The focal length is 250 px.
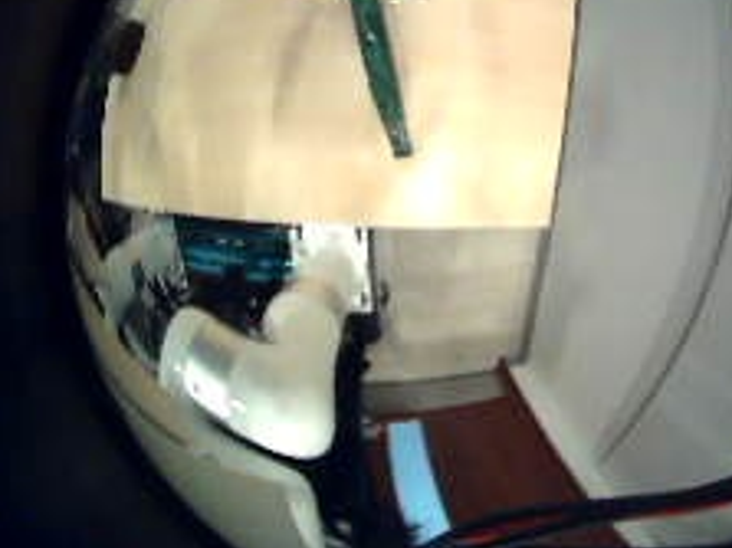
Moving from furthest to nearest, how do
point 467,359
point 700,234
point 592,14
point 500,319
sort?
point 467,359, point 500,319, point 592,14, point 700,234

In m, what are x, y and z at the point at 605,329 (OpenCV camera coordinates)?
(0.800, 0.286, 0.629)

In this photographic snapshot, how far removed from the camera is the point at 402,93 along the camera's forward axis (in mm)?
294

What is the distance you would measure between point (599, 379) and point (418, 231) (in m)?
1.01

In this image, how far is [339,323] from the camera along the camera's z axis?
1.123 ft

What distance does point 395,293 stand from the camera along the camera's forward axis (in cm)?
129.1

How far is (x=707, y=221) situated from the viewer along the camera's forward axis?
0.18 metres

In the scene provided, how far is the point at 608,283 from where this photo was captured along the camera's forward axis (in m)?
0.58

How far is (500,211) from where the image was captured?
1.137ft

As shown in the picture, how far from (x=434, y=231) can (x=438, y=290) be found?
0.32m

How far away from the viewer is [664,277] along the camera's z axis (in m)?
0.34

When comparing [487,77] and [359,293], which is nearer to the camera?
[487,77]

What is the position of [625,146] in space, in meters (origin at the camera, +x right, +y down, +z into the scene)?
(0.765, -0.366, 0.386)

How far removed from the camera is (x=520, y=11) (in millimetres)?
182

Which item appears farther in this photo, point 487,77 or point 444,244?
point 444,244

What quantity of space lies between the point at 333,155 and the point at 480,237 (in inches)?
36.59

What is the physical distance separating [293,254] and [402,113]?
31.1 centimetres

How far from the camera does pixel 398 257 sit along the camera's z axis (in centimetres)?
119.4

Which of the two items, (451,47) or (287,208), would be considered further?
(287,208)

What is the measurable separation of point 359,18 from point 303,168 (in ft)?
0.72

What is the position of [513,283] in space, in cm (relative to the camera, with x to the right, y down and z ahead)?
(75.0, 9.0, 117.7)

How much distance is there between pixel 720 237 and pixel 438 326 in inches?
51.21

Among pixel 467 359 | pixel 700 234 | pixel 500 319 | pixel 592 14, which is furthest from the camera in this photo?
pixel 467 359
